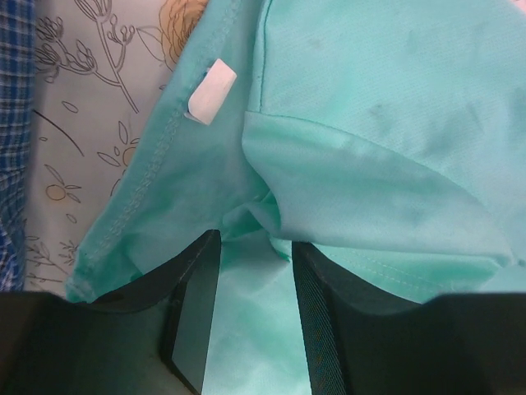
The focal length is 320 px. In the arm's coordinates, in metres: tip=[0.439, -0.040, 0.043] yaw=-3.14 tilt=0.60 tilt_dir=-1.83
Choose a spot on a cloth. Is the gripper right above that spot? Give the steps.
Cloth: pixel (17, 12)
Spot straight below the gripper: (247, 225)
Gap right in the picture ≈ -0.080 m
Gap up in the picture ≈ 0.088 m
Picture right, in the arm's axes = (cos(yaw), sin(yaw)) = (cos(-3.14), sin(-3.14)) = (-1.000, -0.002)
Picture up, in the arm's axes = (-sin(yaw), cos(yaw)) = (0.002, -1.000)
Move = gap right × picture right + gap up × picture up = -0.080 × (-1.000, -0.002) + 0.088 × (0.002, -1.000) = (0.080, -0.088) m
Target = tip + move = (0.439, -0.040) + (0.080, -0.088) = (0.519, -0.128) m
Distance to move = √(0.080² + (-0.088)²) = 0.119 m
Lined up (within 0.02 m)? 0.119 ≥ 0.02, so no
